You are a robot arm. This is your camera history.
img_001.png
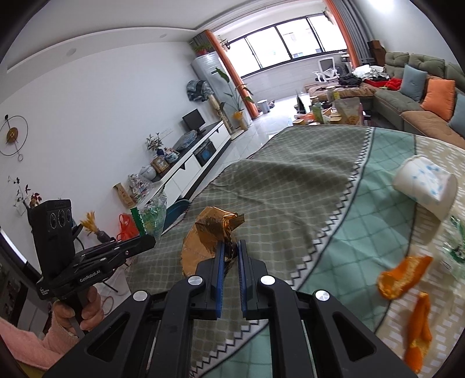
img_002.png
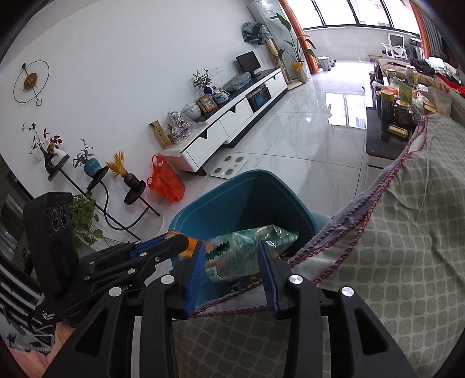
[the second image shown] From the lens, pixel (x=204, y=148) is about 1.5 m away.
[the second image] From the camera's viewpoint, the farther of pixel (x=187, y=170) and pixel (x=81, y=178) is pixel (x=187, y=170).
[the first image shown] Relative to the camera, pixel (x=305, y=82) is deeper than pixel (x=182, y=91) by 0.9 m.
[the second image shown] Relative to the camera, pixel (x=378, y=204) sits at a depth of 0.1 m.
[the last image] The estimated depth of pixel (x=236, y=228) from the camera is 0.4 m.
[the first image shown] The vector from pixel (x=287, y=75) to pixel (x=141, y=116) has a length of 3.7 m.
